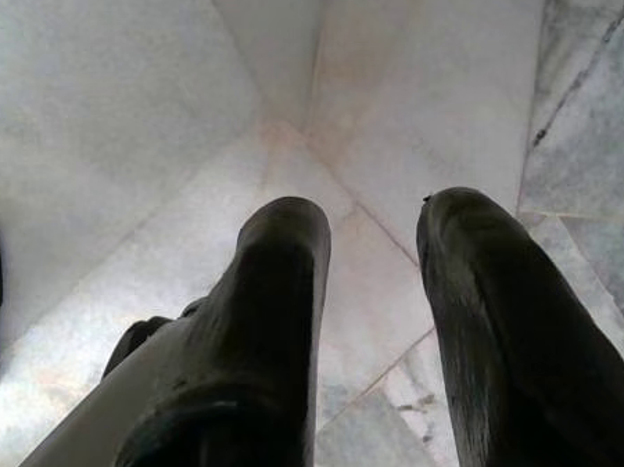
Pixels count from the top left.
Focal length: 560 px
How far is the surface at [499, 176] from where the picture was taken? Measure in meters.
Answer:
About 0.655 m
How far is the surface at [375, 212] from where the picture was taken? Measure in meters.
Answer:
About 0.653 m
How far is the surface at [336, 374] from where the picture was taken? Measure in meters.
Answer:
About 0.667 m
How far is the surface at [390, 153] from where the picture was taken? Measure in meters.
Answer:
About 0.650 m
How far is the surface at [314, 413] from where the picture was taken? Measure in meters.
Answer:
About 0.079 m
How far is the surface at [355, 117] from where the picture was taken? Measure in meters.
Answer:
About 0.647 m
